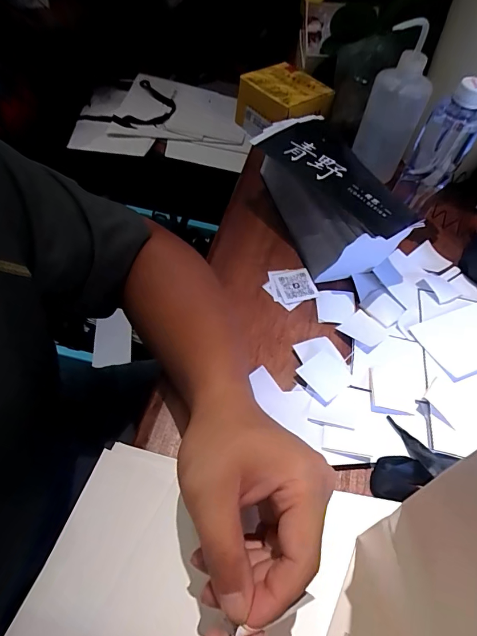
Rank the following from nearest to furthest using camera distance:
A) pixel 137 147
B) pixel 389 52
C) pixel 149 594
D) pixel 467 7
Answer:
pixel 149 594, pixel 467 7, pixel 389 52, pixel 137 147

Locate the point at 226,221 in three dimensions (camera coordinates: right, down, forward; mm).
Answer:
(-17, -130, 530)

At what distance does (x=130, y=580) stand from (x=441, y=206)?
0.587 m

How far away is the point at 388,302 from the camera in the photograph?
18.05 inches

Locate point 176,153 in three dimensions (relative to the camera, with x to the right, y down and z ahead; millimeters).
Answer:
(-156, -412, 984)

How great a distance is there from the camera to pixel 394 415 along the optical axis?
1.244 ft

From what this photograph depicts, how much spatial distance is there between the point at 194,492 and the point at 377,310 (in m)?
0.319

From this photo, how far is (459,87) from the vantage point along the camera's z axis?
418mm

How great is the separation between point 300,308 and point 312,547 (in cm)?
28.0

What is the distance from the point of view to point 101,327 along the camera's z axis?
880 millimetres

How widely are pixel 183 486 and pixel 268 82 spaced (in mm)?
602

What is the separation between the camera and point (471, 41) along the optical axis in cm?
49.9

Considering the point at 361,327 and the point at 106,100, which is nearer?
the point at 361,327

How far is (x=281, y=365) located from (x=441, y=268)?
264mm

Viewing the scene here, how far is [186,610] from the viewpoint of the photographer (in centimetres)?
25.4

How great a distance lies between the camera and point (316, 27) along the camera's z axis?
779 millimetres

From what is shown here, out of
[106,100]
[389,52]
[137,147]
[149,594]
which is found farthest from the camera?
[106,100]

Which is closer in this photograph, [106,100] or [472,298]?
[472,298]

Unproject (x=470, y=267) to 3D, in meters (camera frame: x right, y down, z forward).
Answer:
(0.295, -0.064, 0.498)

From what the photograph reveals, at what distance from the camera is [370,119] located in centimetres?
52.4

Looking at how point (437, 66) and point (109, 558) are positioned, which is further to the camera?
point (437, 66)

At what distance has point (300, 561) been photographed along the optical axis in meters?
0.198

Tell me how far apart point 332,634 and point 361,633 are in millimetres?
20
